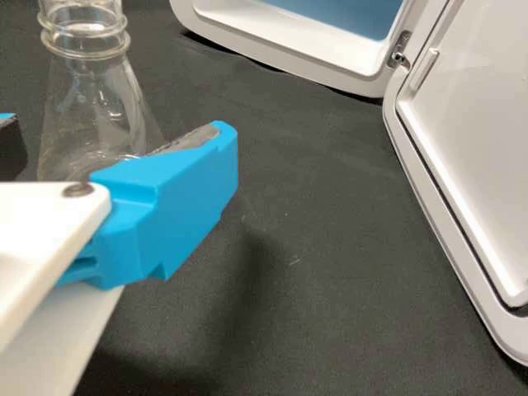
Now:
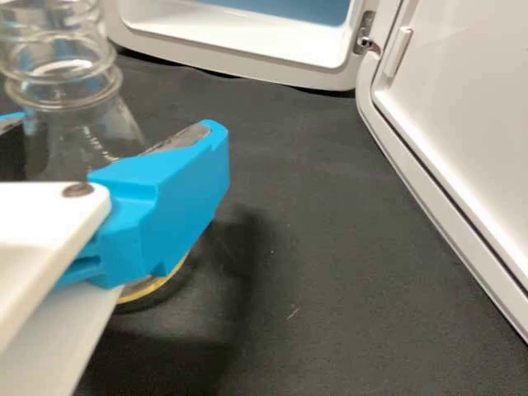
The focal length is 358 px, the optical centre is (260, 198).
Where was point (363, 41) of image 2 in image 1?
[397, 56]
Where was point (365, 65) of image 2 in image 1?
[395, 77]
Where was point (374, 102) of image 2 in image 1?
[396, 110]
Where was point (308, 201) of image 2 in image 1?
[324, 183]
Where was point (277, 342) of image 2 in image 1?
[279, 281]
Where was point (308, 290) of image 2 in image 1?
[311, 249]
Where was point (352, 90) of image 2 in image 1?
[381, 98]
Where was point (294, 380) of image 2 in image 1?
[287, 309]
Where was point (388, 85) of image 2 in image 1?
[411, 97]
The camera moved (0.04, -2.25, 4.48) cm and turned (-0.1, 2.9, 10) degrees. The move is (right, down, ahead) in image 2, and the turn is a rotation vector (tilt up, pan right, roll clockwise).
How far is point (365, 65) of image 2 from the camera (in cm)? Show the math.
In image 1: (395, 77)
Lens distortion: small
Without the rotation = (395, 77) rotated by (0.1, -2.9, -10) degrees = (352, 59)
Disparity in x = 352 - 365 = -13 px
Pixels from centre = 352 - 260 = 92 px
Depth = (focal length * move right - pixels from centre * move ahead) / disparity = (358 * 0.04 - 92 * 4.48) / (-13) = (14.32 - 412.16) / (-13) = -397.84 / (-13) = 30.6 cm
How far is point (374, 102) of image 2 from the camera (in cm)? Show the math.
In image 1: (396, 110)
Lens distortion: small
Without the rotation = (396, 110) rotated by (0.1, -2.9, -10) degrees = (359, 90)
Disparity in x = 359 - 374 = -15 px
Pixels from centre = 359 - 260 = 99 px
Depth = (focal length * move right - pixels from centre * move ahead) / disparity = (358 * 0.04 - 99 * 4.48) / (-15) = (14.32 - 443.52) / (-15) = -429.2 / (-15) = 28.6 cm
